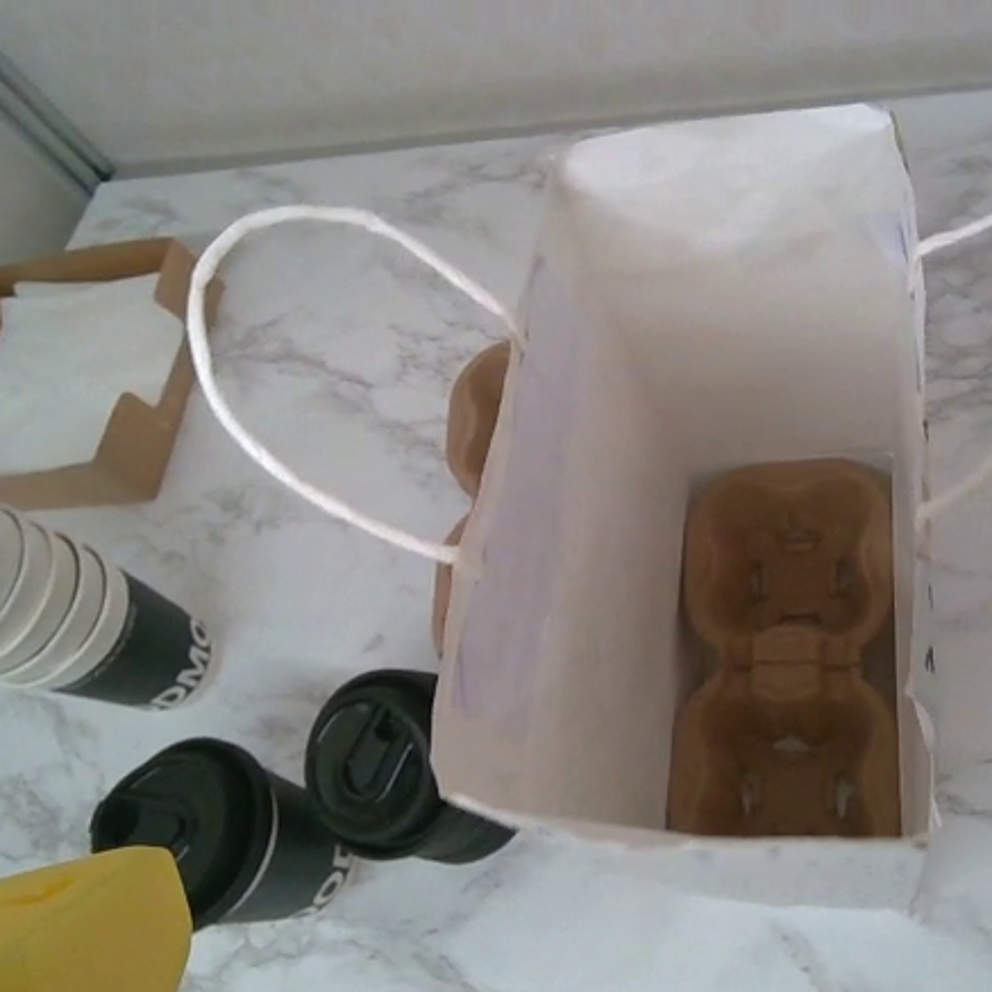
Q1. Up or down, and how much, to bring the fingers in line with the open white paper bag near (688, 273) in the wrist camera picture? Answer in m.
A1. up 0.03

Q2. how much further forward from fingertips to the brown cardboard cup carrier near (784, 648)
Answer in m. Digits only.
A2. 0.31

Q3. Along the approach direction, how far is the open white paper bag near (688, 273) past the fingertips? Answer in m. Digits only.
A3. 0.27

